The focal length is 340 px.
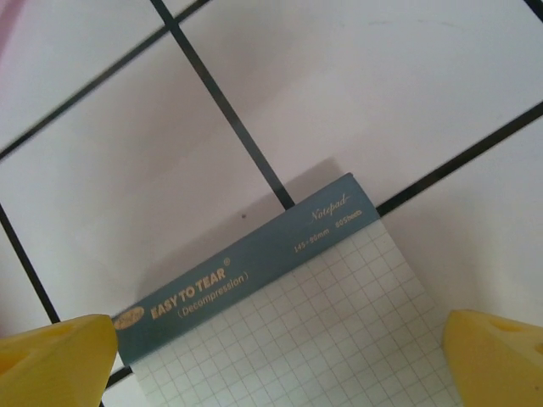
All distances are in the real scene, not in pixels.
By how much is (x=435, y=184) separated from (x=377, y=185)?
0.018 metres

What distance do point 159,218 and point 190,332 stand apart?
4.2cm

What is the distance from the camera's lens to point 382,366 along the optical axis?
0.337 ft

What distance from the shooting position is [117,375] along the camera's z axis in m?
0.123

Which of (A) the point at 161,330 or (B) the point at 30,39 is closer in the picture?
(A) the point at 161,330

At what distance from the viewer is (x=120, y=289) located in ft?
0.407

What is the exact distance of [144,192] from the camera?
0.124 metres

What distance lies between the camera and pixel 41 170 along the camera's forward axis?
13.2 centimetres

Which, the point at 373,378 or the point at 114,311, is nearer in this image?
the point at 373,378

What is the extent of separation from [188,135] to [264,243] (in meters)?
0.050

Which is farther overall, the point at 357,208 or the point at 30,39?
the point at 30,39

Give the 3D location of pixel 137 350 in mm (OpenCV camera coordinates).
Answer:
(-44, 47, 109)

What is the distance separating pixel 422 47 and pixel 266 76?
0.053 metres

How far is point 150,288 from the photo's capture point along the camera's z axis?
122mm

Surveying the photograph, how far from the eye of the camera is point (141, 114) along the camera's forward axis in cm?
12.6

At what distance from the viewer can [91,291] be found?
0.126 meters

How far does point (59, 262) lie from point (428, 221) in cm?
13.5

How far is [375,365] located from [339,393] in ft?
0.046

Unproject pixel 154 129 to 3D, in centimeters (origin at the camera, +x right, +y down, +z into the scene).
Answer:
(-4.3, -2.9, 12.5)

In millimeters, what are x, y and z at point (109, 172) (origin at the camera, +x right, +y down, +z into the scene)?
(-61, -13, 127)

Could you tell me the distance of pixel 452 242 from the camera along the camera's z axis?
0.106 m
